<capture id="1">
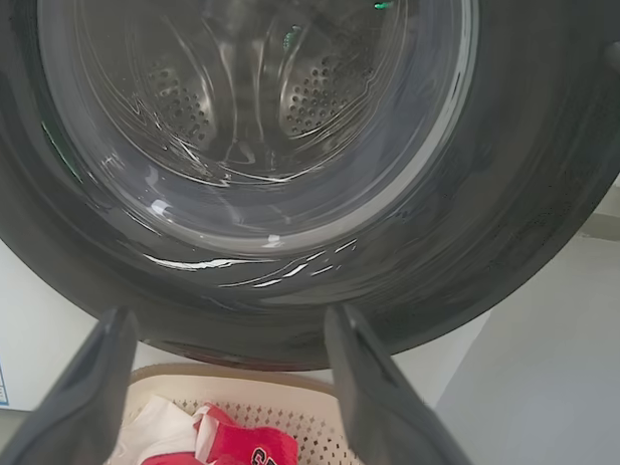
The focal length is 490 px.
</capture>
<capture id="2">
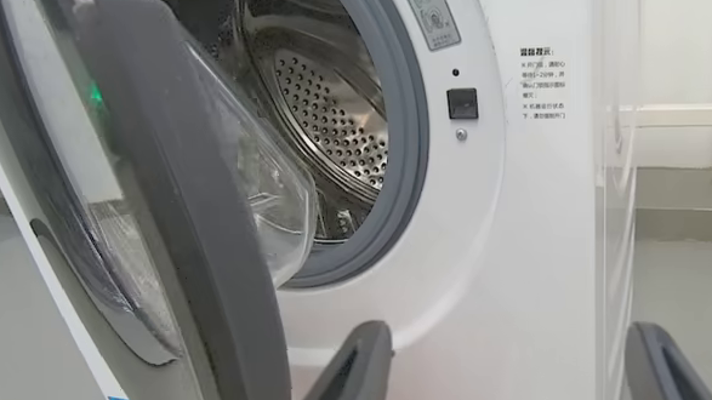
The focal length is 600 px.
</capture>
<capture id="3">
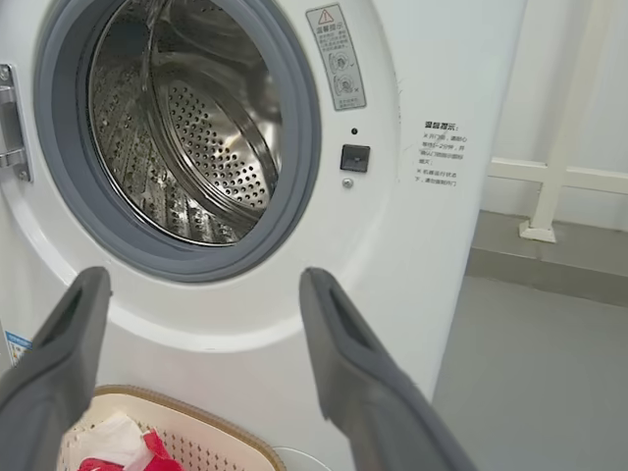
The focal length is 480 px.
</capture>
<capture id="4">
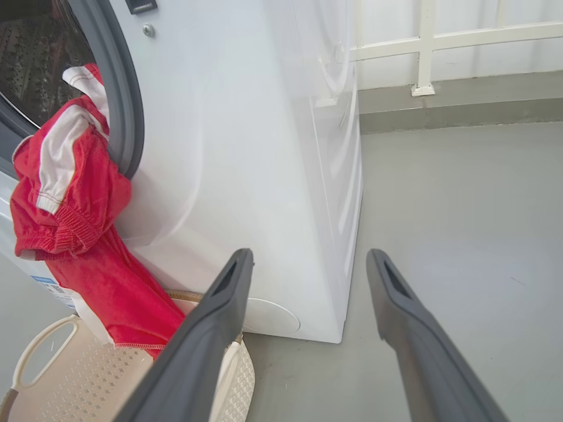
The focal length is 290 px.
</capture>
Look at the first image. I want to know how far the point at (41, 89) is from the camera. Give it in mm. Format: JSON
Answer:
{"answer_mm": 339}
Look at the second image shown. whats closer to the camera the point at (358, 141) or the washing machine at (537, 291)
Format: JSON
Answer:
{"answer": "washing machine at (537, 291)"}
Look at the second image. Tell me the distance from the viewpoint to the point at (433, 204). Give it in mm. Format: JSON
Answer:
{"answer_mm": 447}
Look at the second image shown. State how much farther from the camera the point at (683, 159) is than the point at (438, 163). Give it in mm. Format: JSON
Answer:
{"answer_mm": 663}
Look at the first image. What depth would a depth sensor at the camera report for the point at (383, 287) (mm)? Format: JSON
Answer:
{"answer_mm": 408}
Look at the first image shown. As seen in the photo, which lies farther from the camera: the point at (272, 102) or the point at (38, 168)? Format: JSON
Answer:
{"answer": "point at (272, 102)"}
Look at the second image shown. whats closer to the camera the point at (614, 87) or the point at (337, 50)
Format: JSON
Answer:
{"answer": "point at (614, 87)"}
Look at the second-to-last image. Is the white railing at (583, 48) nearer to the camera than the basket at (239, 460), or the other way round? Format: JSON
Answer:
{"answer": "basket"}
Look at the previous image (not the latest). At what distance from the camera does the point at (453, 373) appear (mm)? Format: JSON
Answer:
{"answer_mm": 850}
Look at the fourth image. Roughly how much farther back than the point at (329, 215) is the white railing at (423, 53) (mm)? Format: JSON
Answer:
{"answer_mm": 495}
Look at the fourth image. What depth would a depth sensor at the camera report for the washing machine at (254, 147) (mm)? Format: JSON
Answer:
{"answer_mm": 210}
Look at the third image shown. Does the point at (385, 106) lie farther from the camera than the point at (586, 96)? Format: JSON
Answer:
{"answer": false}
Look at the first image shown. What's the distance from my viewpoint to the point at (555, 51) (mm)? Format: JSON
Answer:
{"answer_mm": 329}
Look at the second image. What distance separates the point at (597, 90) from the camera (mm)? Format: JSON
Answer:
{"answer_mm": 354}
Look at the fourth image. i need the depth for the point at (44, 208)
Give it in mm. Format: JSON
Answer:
{"answer_mm": 256}
